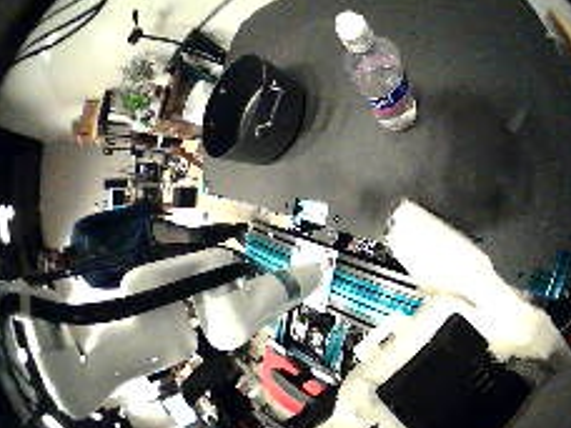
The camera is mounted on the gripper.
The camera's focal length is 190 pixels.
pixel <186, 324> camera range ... 23.8cm
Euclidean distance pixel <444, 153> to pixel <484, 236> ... 15.7cm
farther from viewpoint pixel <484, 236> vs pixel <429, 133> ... pixel <429, 133>
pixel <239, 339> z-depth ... 25.9cm
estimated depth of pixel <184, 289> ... 22.9cm
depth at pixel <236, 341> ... 25.8cm
